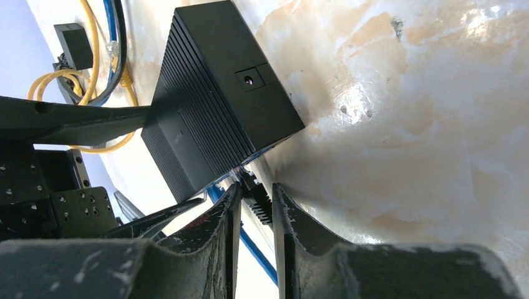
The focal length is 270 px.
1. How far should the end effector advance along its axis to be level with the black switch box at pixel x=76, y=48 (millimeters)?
228mm
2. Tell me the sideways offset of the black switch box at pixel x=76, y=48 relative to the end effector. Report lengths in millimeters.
226mm left
